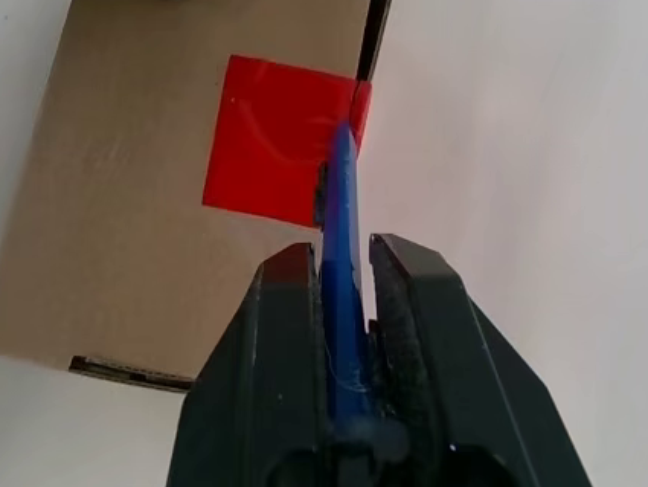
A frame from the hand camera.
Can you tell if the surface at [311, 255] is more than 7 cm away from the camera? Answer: yes
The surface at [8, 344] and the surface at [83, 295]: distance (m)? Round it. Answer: 0.02 m
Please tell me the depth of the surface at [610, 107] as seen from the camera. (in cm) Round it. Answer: 22 cm
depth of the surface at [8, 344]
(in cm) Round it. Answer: 14 cm
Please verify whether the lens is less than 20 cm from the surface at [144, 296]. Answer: yes
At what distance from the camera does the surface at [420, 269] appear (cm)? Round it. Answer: 8 cm
